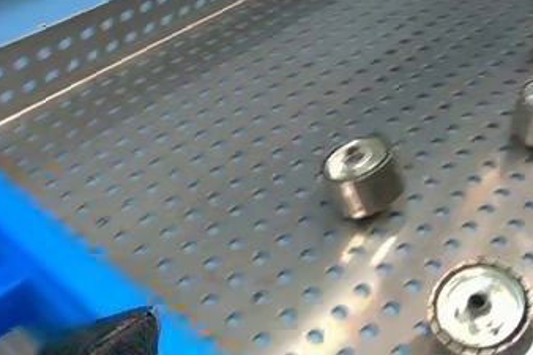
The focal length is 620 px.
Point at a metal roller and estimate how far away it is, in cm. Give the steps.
Location: (363, 177)
Opposite edges: (347, 142), (377, 211)
Apparent size = √((377 - 347)² + (211 - 142)²) = 75 px
Physical size ≈ 3.8 cm
Depth = focal length × physical size / apparent size = 620 × 3.8 / 75 = 31.4 cm
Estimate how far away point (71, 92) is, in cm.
41.1
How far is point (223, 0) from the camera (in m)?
0.477
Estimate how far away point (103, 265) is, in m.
0.213
